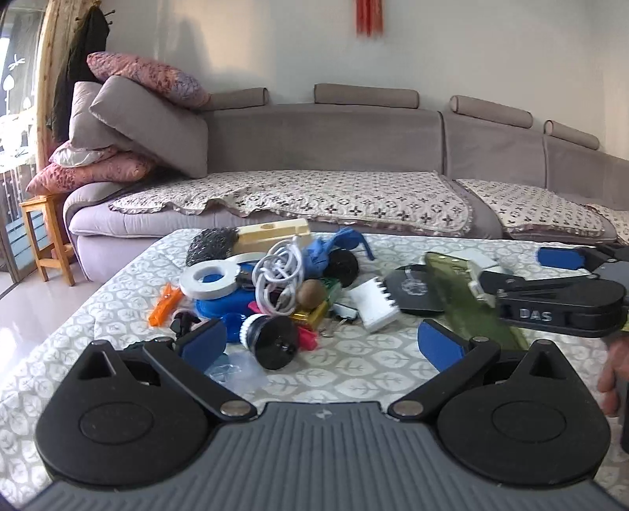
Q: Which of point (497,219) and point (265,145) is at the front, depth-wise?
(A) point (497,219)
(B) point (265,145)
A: A
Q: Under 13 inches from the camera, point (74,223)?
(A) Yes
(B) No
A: B
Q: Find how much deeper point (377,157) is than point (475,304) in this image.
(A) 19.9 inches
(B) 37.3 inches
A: B
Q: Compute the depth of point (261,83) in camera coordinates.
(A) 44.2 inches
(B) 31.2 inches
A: A
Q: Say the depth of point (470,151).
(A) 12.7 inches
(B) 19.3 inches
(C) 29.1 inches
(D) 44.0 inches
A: D
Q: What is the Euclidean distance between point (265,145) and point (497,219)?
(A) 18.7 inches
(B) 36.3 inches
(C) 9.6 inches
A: B
